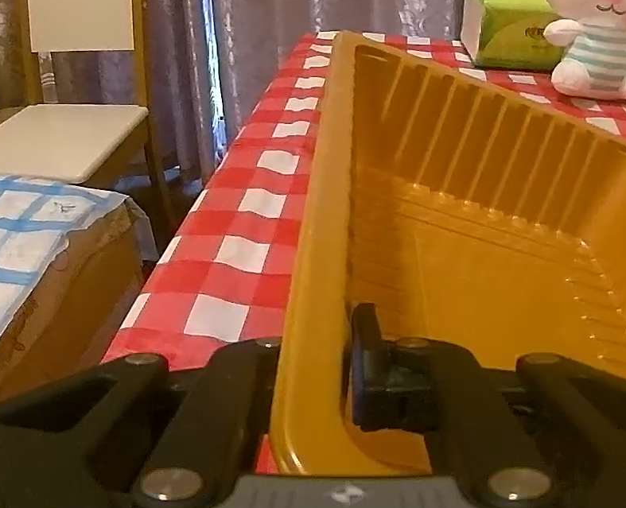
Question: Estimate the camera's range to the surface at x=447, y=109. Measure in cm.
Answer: about 31.8 centimeters

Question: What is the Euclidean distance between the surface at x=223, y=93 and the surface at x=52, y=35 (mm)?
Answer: about 538 millimeters

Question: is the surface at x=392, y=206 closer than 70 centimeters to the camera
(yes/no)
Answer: yes

